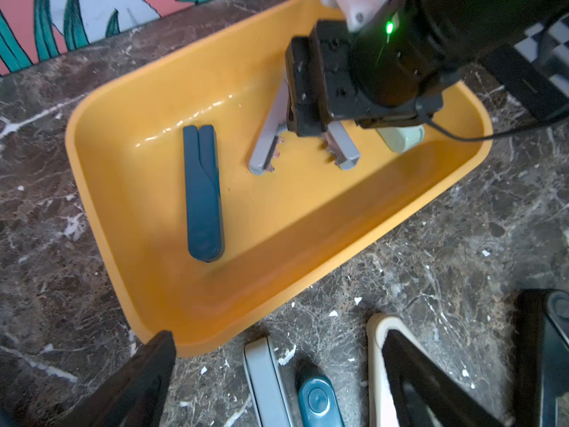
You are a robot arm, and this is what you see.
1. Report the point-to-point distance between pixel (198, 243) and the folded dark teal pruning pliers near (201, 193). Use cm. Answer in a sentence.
Measured in 3D, the distance from pixel (198, 243) to the folded dark teal pruning pliers near (201, 193) is 4.9 centimetres.
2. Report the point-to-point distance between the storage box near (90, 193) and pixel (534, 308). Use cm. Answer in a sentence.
Measured in 3D, the distance from the storage box near (90, 193) to pixel (534, 308) is 41.2 centimetres.
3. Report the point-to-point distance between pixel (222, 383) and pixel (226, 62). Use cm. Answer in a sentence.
Measured in 3D, the distance from pixel (222, 383) to pixel (226, 62) is 31.2 centimetres.
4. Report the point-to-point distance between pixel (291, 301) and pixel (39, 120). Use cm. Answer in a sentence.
Measured in 3D, the distance from pixel (291, 301) to pixel (39, 120) is 37.8 centimetres.
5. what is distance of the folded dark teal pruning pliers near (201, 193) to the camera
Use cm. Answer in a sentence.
From where the picture was taken, the folded dark teal pruning pliers near (201, 193) is about 24.3 centimetres away.
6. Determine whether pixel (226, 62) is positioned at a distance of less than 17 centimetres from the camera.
no
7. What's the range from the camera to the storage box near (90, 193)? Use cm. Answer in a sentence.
In camera coordinates, the storage box near (90, 193) has a depth of 19.3 centimetres.
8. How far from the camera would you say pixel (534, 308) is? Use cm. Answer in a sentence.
The distance between the lens and pixel (534, 308) is 23.6 centimetres.
